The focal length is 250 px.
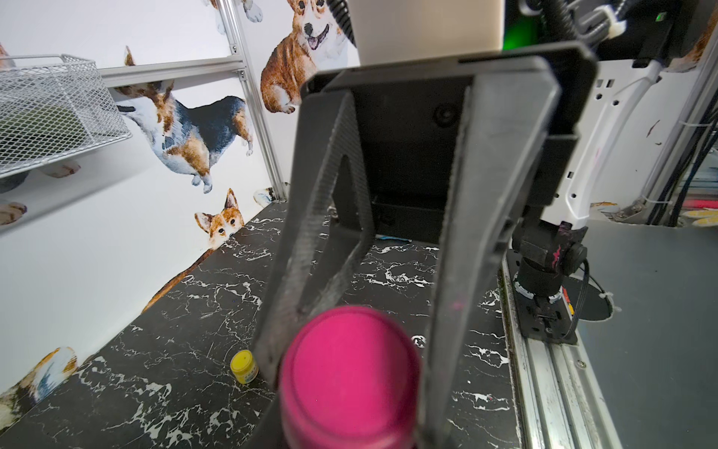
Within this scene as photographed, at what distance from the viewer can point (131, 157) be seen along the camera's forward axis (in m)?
0.550

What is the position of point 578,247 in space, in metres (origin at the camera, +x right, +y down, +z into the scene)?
(0.330, 0.038, 0.364)

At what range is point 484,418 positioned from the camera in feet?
0.263

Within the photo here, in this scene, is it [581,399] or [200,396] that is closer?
[581,399]

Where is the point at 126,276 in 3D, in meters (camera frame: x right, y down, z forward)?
(-0.490, 0.118, 0.546)

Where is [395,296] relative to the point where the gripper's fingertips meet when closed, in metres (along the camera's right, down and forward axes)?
(0.086, 0.091, 0.396)

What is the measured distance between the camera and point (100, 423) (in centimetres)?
36.8

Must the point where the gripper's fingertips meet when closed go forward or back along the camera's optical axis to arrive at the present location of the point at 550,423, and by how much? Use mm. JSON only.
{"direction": "forward", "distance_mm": 213}

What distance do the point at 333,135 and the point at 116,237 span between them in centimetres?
66.6

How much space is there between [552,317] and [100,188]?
859 mm

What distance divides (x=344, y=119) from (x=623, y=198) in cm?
85.6

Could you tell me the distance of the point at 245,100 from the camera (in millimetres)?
804

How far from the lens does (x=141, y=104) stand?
1.834ft

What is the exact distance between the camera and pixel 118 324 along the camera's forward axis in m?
0.534

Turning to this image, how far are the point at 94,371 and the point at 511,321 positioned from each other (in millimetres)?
721

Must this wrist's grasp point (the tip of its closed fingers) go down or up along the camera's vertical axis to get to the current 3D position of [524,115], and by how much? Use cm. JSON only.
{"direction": "up", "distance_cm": 7.4}

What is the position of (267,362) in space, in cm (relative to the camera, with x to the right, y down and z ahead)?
(-2.3, 3.6, 6.8)

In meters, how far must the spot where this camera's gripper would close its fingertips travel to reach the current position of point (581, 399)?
0.409

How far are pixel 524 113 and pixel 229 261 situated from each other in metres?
0.703

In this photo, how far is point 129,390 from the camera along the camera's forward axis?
0.402 metres

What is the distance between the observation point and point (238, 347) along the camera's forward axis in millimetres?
441

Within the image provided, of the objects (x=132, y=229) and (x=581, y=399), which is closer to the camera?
(x=581, y=399)

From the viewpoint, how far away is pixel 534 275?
41.2 centimetres

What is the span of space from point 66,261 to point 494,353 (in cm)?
76.0

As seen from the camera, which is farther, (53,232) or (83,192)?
(83,192)

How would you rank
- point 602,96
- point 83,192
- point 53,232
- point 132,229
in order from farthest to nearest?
point 132,229 → point 83,192 → point 53,232 → point 602,96

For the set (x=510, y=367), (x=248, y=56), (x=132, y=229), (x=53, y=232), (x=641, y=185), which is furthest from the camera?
(x=248, y=56)
